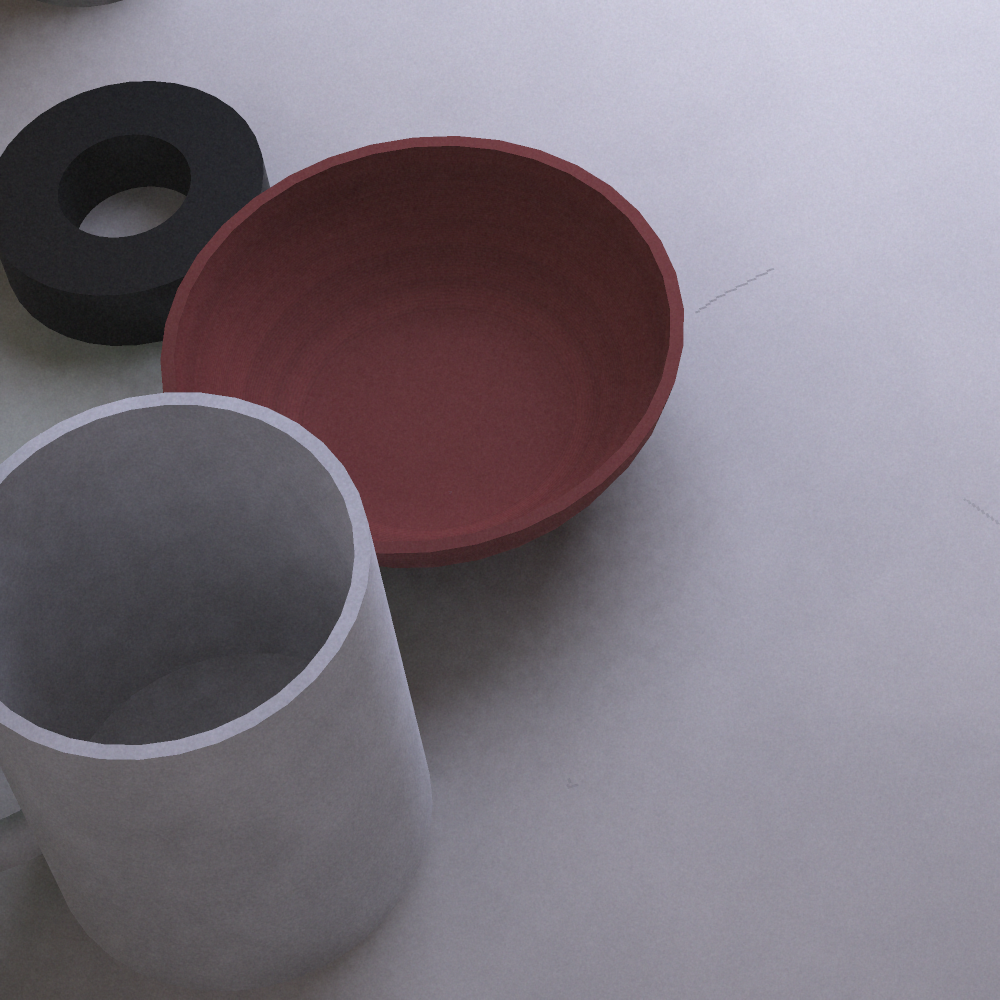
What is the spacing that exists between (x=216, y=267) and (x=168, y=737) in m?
0.11

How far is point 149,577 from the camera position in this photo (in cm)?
60.5

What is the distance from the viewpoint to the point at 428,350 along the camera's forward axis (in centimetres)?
67.6

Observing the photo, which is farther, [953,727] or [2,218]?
[2,218]

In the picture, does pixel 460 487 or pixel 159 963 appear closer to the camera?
pixel 159 963

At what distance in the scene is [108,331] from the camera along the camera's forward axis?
0.69m

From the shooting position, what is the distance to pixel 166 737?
24.57 inches

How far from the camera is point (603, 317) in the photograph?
665mm

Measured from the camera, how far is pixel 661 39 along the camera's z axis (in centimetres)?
73.0

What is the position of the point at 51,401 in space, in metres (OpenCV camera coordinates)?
(-0.105, -0.023, 0.684)

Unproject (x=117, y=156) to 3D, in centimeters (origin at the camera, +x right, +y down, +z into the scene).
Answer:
(-9.2, -8.3, 71.0)

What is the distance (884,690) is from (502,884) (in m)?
0.09

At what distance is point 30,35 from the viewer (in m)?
0.75

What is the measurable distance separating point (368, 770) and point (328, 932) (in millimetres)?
44

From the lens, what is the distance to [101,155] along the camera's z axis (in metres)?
0.71

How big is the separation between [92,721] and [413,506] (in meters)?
0.09

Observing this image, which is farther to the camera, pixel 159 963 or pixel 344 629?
pixel 159 963
